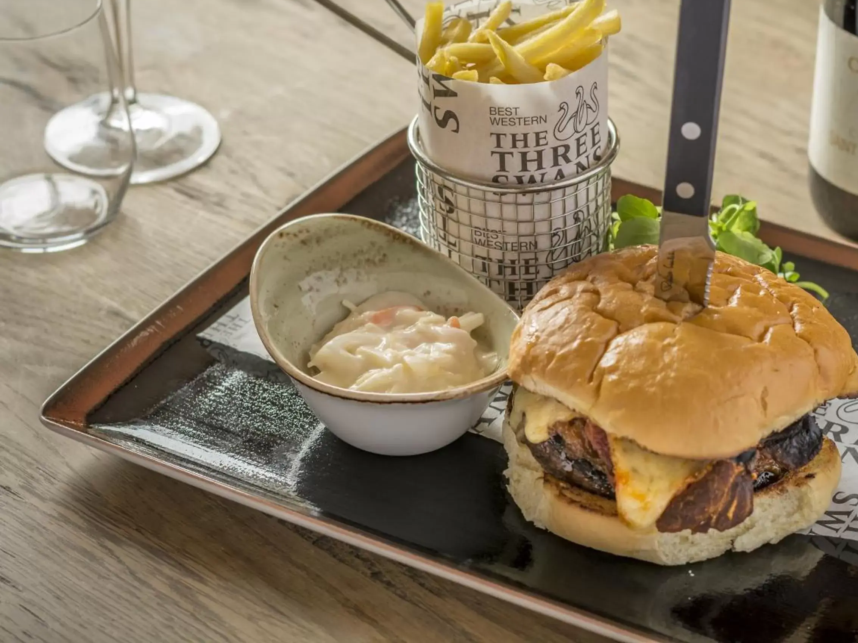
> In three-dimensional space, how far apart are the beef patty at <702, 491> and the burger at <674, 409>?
Looks like 3.2 cm.
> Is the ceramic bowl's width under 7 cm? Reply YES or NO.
NO.
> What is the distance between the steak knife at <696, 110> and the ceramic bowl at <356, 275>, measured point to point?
I'd say 17.8 cm.
